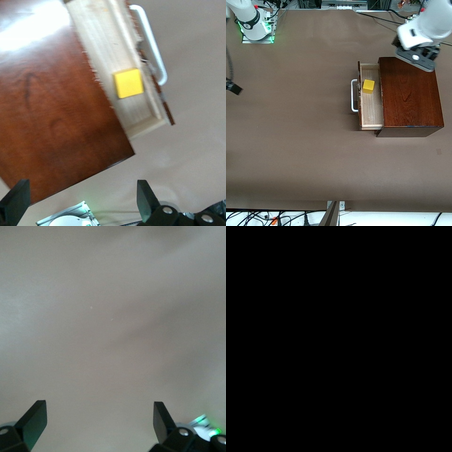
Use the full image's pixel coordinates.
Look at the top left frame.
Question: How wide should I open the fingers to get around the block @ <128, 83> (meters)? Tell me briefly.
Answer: The block @ <128, 83> has a width of 0.058 m.

